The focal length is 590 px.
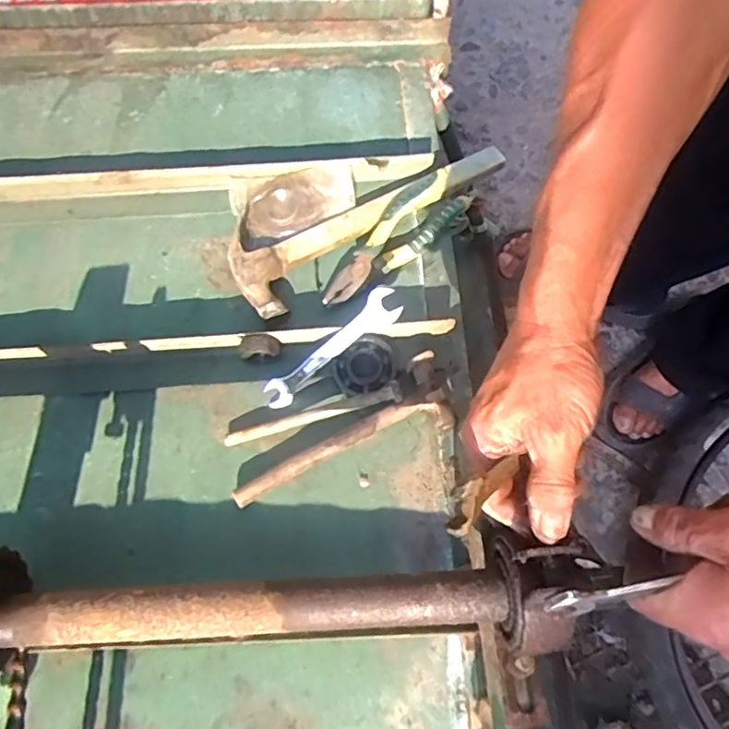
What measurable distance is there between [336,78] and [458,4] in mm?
476

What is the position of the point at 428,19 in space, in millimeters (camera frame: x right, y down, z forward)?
(80, -429, 730)

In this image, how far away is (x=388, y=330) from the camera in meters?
0.558

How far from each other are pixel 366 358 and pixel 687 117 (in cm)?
32.4

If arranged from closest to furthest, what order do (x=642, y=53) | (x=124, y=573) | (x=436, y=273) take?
(x=642, y=53)
(x=124, y=573)
(x=436, y=273)

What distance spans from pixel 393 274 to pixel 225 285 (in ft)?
0.573

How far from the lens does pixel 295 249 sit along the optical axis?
1.993ft

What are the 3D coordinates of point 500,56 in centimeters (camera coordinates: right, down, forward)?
(23.8, -53.8, 102.5)

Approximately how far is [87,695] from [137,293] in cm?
36.2

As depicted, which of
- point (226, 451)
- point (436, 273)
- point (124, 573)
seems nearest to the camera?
point (124, 573)

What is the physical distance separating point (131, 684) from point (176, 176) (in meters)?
0.490

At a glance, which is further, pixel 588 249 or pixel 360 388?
pixel 360 388

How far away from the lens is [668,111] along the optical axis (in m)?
0.302

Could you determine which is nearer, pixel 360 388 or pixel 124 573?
pixel 124 573

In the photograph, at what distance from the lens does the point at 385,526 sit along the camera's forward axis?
19.96 inches

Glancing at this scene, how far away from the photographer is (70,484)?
20.57 inches

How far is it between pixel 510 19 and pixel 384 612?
1.060 m

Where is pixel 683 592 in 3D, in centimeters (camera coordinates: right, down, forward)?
(15.8, 11.3, 29.0)

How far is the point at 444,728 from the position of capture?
1.467ft

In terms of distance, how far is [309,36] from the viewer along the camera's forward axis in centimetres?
73.2

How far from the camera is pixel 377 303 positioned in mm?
542

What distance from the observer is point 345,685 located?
0.458m
